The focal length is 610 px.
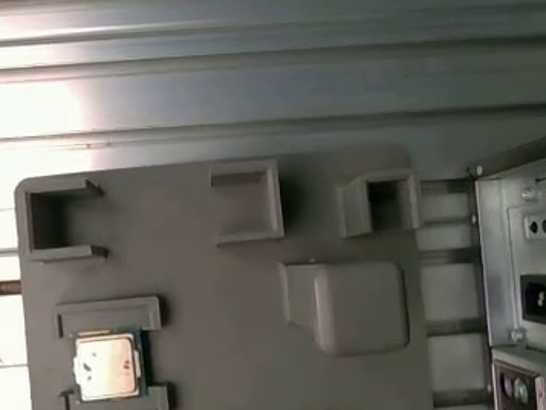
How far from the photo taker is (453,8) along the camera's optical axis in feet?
1.188

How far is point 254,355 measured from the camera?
0.326 m

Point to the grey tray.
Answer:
(231, 320)

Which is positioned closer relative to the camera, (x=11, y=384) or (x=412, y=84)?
(x=11, y=384)

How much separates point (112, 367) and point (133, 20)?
19.3 cm

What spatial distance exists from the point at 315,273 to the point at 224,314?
0.448ft

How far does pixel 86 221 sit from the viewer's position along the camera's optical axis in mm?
323

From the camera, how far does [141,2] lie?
34.4 centimetres

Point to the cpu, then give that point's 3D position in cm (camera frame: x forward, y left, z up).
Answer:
[107,367], at (30.5, 8.6, -8.5)

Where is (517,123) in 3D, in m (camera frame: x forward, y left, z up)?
(0.360, -0.137, 0.046)

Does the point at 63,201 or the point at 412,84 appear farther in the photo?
the point at 412,84

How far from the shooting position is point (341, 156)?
1.124 ft

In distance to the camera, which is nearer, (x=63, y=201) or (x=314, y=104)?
(x=63, y=201)

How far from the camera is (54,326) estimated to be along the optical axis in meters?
0.306

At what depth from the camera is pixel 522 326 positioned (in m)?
0.330

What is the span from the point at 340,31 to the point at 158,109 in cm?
11.2

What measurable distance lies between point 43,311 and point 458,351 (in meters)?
0.230

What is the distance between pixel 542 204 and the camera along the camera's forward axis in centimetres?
30.9

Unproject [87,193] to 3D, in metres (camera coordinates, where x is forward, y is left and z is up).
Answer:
(0.313, 0.098, 0.006)
